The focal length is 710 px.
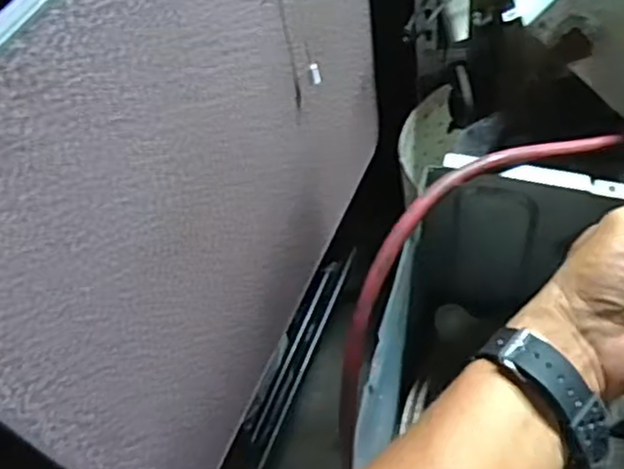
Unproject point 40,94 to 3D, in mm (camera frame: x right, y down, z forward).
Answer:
(-148, -79, 405)

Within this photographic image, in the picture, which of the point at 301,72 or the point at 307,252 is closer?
the point at 301,72

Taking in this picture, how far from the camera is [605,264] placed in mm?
350

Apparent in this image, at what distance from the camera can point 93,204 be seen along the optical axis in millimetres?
480

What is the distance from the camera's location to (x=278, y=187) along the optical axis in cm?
75.1

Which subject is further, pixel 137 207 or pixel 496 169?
pixel 137 207

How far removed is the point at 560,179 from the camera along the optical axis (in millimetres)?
456

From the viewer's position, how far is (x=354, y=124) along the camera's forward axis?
3.084 ft

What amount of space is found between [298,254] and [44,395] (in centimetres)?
41.8

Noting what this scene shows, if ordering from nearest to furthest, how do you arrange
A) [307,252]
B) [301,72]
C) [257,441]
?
[301,72] < [307,252] < [257,441]

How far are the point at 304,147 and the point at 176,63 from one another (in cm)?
29.9

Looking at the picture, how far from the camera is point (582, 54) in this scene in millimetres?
445

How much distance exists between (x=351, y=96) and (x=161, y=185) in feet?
1.35

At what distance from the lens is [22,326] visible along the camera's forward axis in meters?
0.46

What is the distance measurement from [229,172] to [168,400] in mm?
208

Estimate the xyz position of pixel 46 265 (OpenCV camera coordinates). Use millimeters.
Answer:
(-158, 16, 458)

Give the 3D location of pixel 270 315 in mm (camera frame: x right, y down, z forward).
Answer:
(-45, 90, 846)

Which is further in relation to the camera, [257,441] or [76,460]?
[257,441]

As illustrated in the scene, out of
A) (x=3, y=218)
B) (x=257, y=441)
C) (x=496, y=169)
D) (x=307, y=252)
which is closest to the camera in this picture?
(x=3, y=218)

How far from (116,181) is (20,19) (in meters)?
0.14

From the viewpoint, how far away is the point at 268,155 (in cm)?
70.0

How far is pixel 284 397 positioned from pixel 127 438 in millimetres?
442

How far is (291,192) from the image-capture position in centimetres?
79.4
